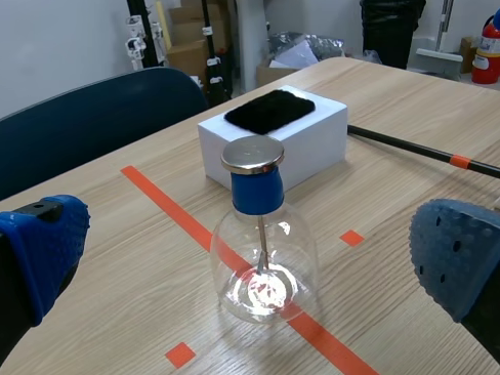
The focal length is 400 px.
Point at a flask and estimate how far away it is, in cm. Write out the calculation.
Pixel: (264, 267)
Edge pixels: (213, 233), (307, 224)
Apparent span = √((307 − 213)² + (233 − 224)²) = 94 px
Physical span ≈ 7.8 cm
Distance = focal length × physical span / apparent span = 400 × 7.8 / 94 = 33.2 cm
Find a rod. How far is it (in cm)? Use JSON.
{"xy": [456, 160], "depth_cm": 46.5}
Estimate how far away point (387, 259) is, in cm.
39.8
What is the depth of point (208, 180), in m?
0.549
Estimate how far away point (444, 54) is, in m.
2.240
